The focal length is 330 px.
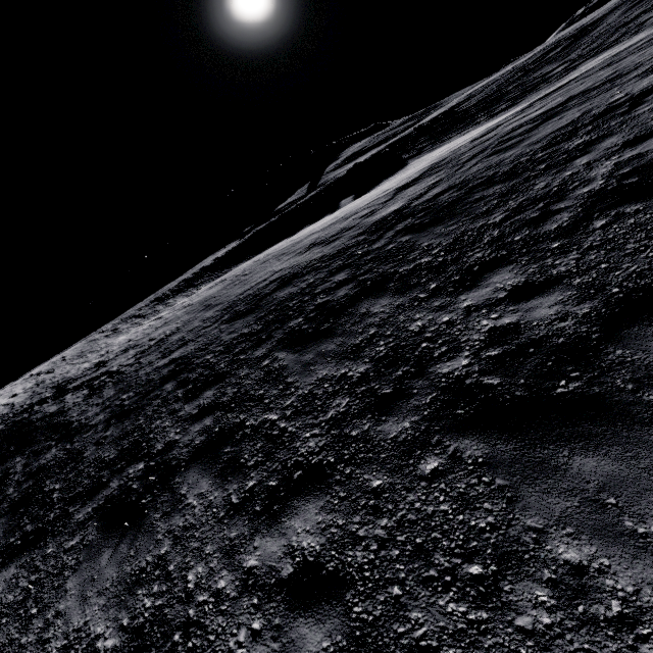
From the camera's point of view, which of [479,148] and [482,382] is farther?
[479,148]

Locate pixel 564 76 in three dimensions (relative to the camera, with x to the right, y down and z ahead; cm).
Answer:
(1537, -1616, 2106)

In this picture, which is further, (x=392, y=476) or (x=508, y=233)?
(x=508, y=233)

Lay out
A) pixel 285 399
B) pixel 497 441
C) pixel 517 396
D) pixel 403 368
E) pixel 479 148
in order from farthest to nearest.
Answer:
pixel 479 148 → pixel 285 399 → pixel 403 368 → pixel 517 396 → pixel 497 441

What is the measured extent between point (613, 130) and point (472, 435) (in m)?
7.32

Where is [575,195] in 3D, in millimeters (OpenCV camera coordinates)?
(4086, -2147, 5348)

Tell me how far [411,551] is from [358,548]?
0.49 m

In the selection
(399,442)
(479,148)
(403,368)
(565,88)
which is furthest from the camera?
(565,88)

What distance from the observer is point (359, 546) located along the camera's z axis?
291 cm

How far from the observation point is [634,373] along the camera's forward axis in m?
2.79

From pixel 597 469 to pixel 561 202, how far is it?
4.71 m

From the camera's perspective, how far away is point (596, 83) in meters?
9.82

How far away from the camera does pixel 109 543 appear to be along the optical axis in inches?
186

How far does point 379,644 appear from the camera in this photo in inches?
91.5

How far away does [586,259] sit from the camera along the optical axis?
4117 mm

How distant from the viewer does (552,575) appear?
2.14 metres

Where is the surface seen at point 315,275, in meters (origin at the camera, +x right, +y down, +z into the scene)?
(-0.30, -1.42, 9.19)

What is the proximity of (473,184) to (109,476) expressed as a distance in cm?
1044

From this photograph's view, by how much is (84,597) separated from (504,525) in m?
5.12

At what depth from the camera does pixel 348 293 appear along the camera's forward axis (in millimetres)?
7109

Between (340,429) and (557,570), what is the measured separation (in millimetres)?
2414

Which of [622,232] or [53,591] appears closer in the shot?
[622,232]

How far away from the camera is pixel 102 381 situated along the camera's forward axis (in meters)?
12.4
